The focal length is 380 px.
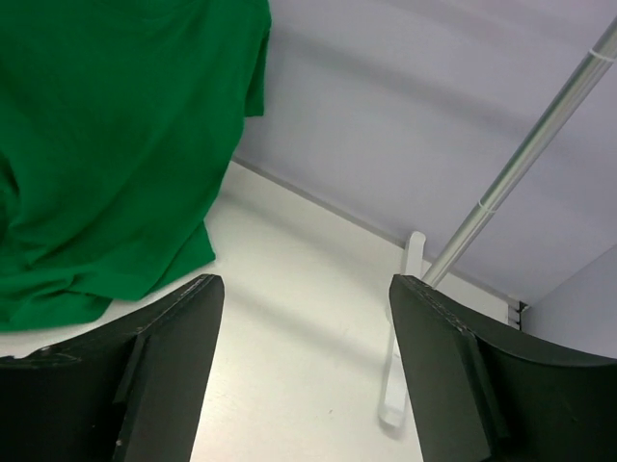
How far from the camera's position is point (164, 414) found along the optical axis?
9.2 centimetres

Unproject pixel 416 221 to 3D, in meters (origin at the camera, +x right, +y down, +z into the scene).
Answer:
(0.212, -0.015, 0.722)

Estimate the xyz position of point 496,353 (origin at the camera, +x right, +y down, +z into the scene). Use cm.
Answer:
(3.5, 2.3, 6.8)

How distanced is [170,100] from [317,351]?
0.401 m

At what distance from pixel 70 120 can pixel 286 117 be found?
36.1 centimetres

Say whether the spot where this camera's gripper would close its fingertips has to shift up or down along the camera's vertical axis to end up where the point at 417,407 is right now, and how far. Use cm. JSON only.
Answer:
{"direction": "down", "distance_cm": 3.4}

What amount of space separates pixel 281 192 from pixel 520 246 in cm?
44.7

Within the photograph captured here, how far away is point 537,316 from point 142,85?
2.489ft

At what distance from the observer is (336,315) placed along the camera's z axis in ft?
1.932

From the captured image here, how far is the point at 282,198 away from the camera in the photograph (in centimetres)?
73.2

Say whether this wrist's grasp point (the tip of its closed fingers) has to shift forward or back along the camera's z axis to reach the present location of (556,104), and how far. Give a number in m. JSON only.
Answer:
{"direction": "forward", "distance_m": 0.184}

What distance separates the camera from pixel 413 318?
0.394 ft

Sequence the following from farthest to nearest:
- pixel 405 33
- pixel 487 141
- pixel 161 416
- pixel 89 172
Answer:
1. pixel 487 141
2. pixel 405 33
3. pixel 89 172
4. pixel 161 416

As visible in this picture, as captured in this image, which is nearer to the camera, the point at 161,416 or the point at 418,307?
the point at 161,416

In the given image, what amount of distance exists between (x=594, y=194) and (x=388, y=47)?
382mm

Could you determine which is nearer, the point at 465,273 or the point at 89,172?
the point at 89,172

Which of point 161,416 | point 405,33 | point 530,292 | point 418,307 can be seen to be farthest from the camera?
point 530,292

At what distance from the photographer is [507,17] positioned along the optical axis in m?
0.481

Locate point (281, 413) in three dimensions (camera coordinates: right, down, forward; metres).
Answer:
(-0.029, 0.230, 0.471)

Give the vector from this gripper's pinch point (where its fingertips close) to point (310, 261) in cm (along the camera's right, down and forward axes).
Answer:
(1.0, 3.3, 49.8)

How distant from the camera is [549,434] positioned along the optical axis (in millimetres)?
56

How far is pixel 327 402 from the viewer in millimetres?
496

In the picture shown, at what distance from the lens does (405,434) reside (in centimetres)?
49.5

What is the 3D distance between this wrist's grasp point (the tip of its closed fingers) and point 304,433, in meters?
0.389

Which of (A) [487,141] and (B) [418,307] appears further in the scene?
(A) [487,141]

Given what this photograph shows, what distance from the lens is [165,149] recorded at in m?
0.542

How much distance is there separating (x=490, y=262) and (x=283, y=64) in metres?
0.518
